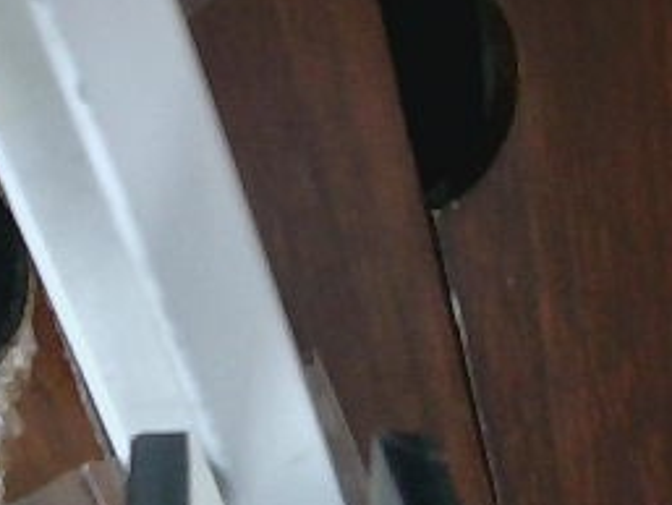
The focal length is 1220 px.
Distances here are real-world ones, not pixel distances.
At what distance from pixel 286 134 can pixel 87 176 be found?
48 millimetres

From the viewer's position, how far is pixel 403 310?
0.210 metres

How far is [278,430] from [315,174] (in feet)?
0.173

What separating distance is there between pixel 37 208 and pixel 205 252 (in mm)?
27

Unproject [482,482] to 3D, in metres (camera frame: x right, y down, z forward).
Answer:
(0.026, 0.041, 0.228)

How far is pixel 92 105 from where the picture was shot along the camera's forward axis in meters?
0.136

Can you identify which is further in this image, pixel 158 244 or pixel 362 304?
pixel 362 304

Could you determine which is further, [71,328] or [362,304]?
[362,304]

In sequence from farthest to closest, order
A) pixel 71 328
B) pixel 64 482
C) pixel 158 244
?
pixel 64 482
pixel 71 328
pixel 158 244

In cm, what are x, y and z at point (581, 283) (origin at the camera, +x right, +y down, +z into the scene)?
(4.2, 0.5, 21.9)

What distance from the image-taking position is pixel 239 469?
15.7 centimetres

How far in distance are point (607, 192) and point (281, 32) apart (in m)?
0.064

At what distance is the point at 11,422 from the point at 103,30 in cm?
8.7

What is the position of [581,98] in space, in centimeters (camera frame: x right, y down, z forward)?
(4.0, -2.5, 20.5)

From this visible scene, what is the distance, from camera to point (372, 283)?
0.207m

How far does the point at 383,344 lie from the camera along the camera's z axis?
0.212 metres

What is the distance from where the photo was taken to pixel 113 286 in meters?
0.159

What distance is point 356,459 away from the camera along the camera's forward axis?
211mm

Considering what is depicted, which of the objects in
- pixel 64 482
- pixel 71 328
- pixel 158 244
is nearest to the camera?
pixel 158 244

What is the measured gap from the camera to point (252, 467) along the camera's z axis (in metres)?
0.157

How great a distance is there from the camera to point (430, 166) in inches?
7.99

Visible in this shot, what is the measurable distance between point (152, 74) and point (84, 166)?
2.1cm
